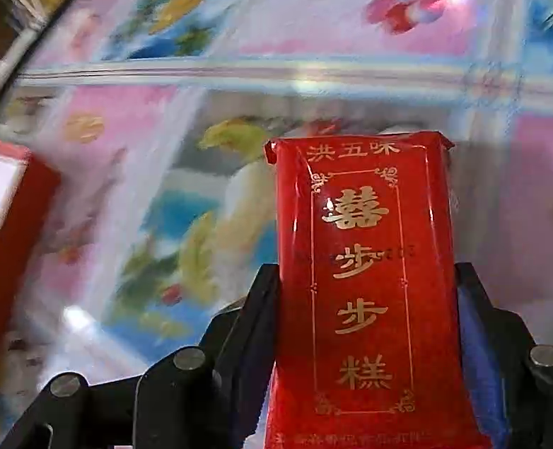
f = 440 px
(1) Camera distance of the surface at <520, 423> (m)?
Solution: 0.063
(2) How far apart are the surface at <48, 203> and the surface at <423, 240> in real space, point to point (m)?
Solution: 0.217
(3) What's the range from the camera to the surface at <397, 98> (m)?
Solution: 0.155
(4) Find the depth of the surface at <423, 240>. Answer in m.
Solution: 0.109
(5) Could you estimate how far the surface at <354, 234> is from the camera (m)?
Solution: 0.113
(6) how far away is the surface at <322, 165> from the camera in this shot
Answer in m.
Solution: 0.124
